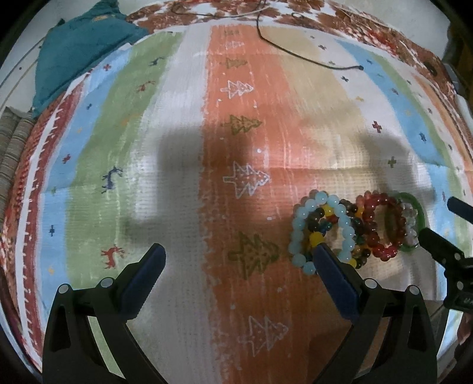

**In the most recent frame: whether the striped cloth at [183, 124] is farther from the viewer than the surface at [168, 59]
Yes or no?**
No

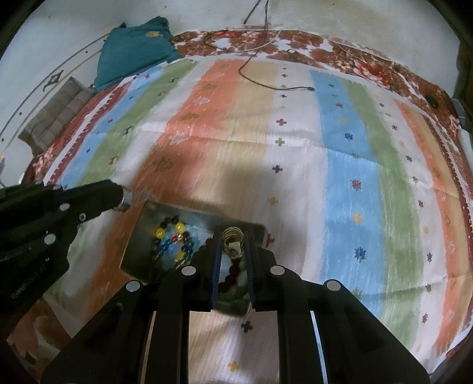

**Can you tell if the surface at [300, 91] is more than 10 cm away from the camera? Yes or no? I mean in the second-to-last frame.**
Yes

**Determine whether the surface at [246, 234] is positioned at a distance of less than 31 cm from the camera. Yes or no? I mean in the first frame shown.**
Yes

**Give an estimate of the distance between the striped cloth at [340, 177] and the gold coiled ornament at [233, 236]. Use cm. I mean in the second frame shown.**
About 22.5 cm.

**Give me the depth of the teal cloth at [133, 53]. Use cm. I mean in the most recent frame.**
Approximately 51.9 cm.

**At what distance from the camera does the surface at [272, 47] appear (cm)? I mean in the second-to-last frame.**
About 24.5 cm from the camera.

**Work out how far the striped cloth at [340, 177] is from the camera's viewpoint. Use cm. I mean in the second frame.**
It's roughly 26.0 cm from the lens.

